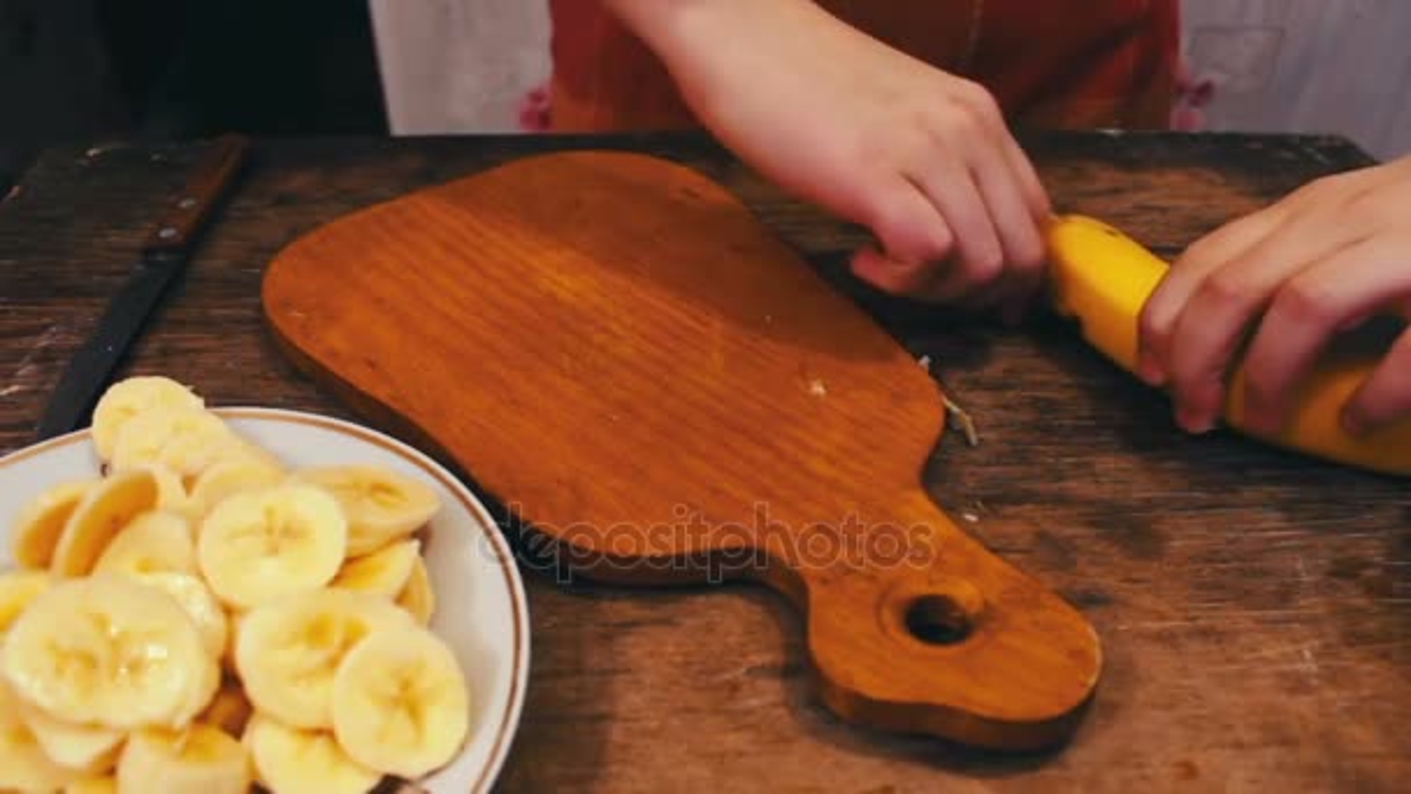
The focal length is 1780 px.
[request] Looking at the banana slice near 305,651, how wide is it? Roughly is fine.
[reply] 1 inch
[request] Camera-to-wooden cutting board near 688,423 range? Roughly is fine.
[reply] 19 inches
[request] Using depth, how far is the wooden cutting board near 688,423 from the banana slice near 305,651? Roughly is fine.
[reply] 5 inches
